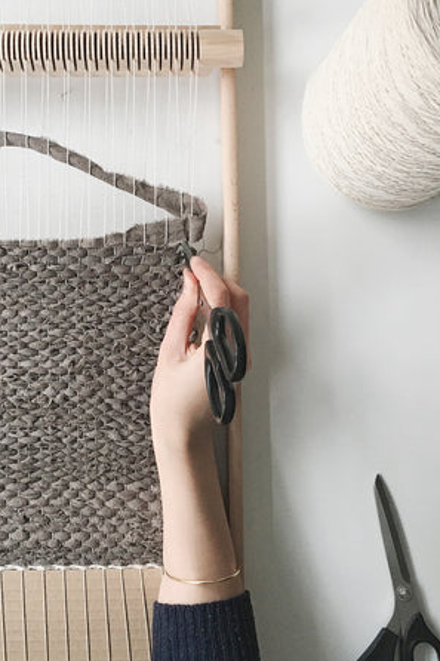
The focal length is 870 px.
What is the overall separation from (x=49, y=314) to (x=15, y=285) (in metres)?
0.05

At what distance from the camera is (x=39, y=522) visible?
1.00 m

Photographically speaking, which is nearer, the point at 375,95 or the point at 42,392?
the point at 375,95

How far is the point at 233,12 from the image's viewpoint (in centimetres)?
102

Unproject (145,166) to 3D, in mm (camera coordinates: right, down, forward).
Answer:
(-89, -198, 1043)

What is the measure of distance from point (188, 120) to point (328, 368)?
1.13 feet

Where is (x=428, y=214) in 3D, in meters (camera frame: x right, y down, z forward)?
(0.26, -0.14, 1.07)

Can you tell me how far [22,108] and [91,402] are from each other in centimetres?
36

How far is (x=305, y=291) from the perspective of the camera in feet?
3.49

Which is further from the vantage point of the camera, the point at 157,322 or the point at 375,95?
the point at 157,322

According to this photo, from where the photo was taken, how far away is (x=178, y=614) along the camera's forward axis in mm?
922

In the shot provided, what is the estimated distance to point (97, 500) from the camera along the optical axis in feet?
3.29

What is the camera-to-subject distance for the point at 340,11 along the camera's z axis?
1.06 metres

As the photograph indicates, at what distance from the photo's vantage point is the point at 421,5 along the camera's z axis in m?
0.69

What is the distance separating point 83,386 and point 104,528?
0.17 m

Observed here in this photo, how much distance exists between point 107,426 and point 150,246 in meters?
0.21

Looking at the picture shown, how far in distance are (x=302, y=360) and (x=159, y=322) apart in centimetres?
19

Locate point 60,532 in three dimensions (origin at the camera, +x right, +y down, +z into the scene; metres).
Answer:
(-0.18, 0.23, 1.00)

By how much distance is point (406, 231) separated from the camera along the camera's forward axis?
42.2 inches

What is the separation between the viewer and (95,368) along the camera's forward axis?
100 centimetres

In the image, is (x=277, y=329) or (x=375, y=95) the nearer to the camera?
(x=375, y=95)
